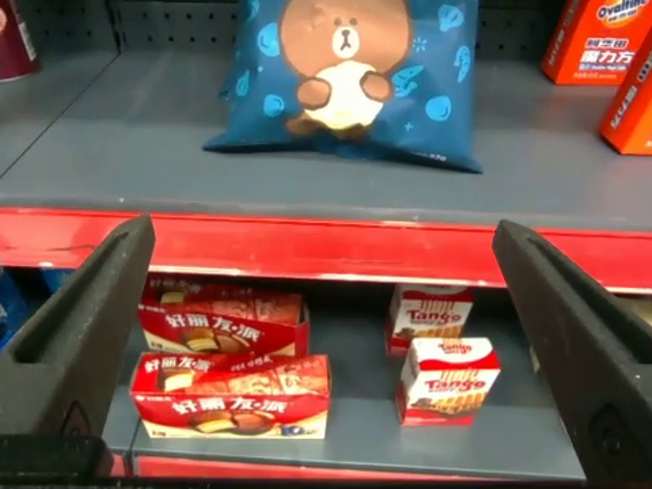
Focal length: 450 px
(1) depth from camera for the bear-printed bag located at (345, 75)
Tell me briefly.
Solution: Depth: 0.291 metres.
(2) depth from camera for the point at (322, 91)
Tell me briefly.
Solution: Depth: 0.293 metres.
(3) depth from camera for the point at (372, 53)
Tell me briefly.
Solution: Depth: 0.289 metres.
